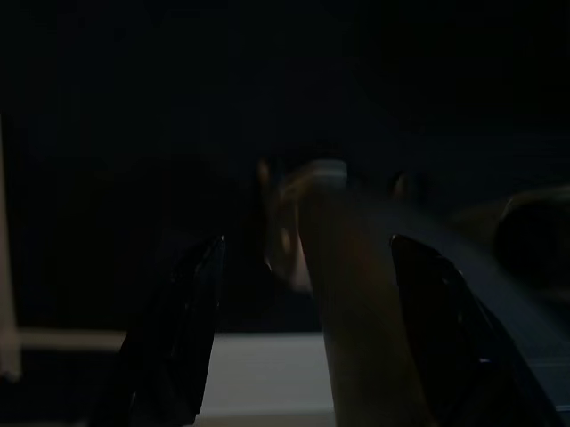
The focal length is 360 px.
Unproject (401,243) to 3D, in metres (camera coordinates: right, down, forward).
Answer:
(0.034, 0.009, 0.111)

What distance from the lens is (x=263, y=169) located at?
62.8 cm

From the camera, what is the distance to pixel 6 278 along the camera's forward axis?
2.075 ft

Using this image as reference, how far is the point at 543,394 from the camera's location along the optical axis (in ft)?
0.209

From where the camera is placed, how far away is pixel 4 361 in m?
0.657

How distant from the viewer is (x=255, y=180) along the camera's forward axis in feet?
2.061

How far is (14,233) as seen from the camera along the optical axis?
1.993 feet

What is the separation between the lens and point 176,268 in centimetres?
8.9

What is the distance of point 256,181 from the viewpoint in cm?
62.9

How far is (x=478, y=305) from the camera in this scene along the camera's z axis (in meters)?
0.079

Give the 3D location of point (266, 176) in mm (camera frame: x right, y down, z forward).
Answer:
(-40, -62, 630)
